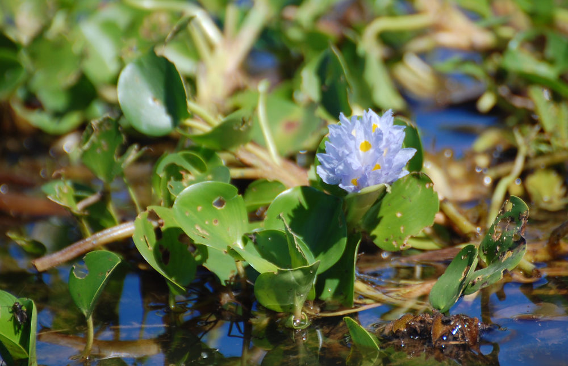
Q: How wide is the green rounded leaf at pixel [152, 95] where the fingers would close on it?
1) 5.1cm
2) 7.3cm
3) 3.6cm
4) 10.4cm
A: 2) 7.3cm
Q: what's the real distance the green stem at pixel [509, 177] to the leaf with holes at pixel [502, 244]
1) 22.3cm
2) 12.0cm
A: 1) 22.3cm
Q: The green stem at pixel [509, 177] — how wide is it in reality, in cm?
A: 1.0cm
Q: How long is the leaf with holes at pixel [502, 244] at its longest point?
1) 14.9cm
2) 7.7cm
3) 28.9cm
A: 2) 7.7cm
